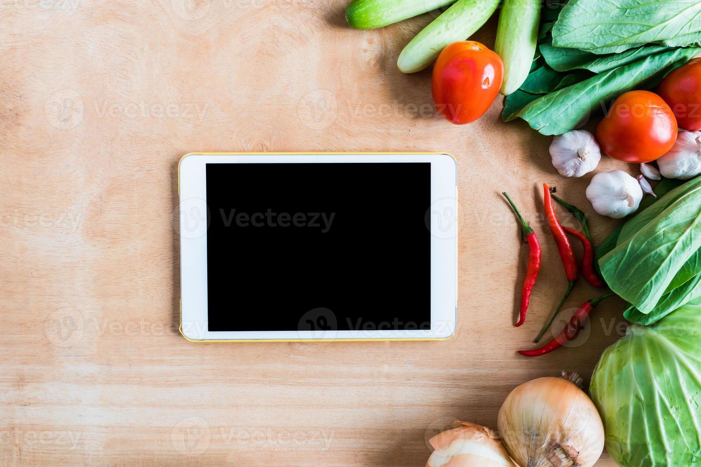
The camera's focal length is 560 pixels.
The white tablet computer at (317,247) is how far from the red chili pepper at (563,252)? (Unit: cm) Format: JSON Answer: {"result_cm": 18.6}
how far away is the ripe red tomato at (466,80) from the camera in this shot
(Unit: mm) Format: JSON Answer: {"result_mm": 381}
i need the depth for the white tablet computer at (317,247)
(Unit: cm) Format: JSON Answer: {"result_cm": 40.9}
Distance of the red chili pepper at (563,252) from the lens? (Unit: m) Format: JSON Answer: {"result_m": 0.422}
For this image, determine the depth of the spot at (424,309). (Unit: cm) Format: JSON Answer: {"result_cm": 41.6}
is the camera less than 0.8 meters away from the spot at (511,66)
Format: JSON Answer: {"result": true}
